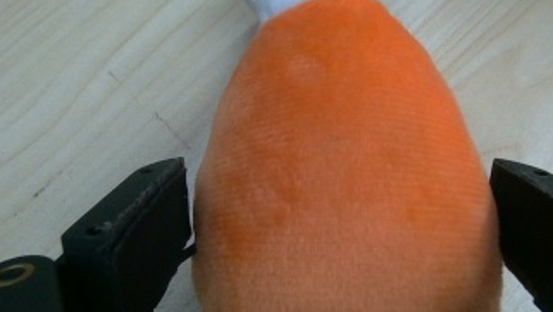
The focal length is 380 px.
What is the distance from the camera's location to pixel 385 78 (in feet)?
0.266

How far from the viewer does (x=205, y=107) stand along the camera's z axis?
137 millimetres

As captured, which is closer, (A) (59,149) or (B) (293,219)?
(B) (293,219)

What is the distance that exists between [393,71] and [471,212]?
3.5 centimetres

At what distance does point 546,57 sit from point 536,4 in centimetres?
2.2

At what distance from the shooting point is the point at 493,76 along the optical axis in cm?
12.8

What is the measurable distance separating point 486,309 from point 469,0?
0.118 m

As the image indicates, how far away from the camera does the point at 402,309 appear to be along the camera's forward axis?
68 millimetres

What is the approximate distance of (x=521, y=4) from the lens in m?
0.133

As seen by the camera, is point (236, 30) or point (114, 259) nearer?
point (114, 259)

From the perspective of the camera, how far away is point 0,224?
0.135 meters

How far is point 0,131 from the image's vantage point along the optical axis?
0.471 feet

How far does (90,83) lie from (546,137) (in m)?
0.165

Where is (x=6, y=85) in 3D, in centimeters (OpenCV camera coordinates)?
(-10.2, -2.7, 14.8)

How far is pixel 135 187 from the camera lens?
79mm

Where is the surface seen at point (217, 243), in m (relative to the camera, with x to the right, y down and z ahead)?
(-0.011, 0.017, 0.072)

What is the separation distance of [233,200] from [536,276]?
66mm

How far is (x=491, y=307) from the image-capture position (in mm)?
65

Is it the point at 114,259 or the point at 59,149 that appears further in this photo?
the point at 59,149

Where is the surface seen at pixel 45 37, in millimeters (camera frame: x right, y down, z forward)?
(-90, -46, 152)

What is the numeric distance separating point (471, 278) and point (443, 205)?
0.60 inches
